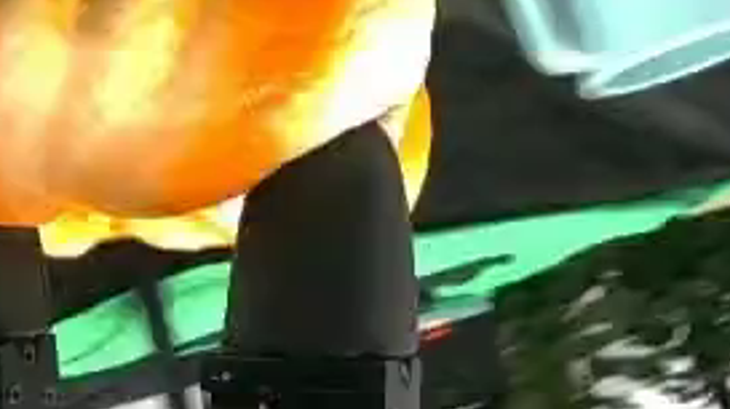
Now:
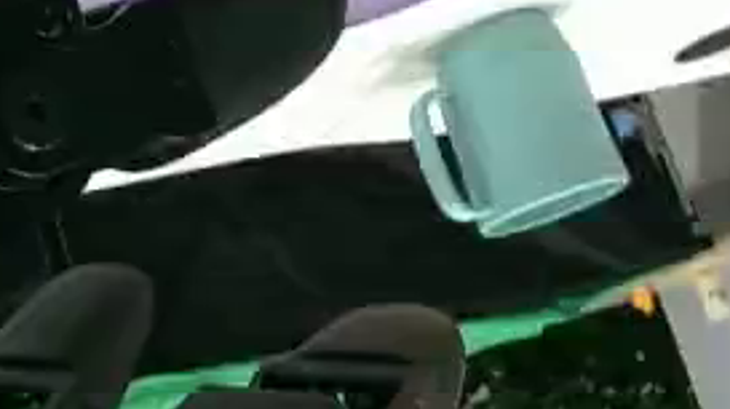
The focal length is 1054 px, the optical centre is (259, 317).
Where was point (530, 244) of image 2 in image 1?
[652, 122]
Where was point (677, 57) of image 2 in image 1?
out of view
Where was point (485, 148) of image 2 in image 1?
out of view
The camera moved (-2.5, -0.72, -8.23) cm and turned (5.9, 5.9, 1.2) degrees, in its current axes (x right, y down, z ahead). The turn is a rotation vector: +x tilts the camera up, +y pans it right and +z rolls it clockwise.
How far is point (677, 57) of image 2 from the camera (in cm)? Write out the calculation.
Same point in image 1: out of view, so can't triangulate
Estimated depth ≈ 71.7 cm
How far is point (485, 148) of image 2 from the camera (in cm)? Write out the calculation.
Same point in image 1: out of view, so can't triangulate
Estimated depth ≈ 51.1 cm
